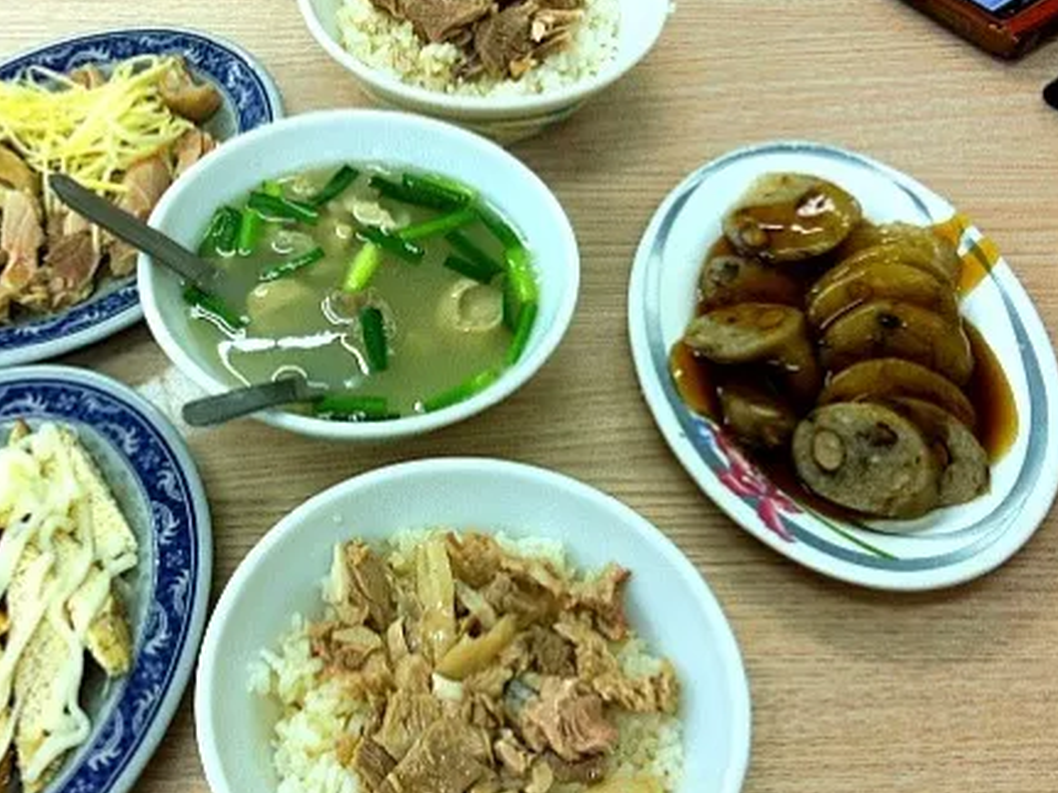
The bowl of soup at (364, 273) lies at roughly 20.3 inches from the camera.
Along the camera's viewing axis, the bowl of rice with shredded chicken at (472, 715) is 16.4 inches out.
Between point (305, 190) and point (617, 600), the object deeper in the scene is point (305, 190).
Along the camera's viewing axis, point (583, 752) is 16.1 inches out.
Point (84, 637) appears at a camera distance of 17.3 inches.
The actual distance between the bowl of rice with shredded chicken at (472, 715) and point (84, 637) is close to 4.3 inches.
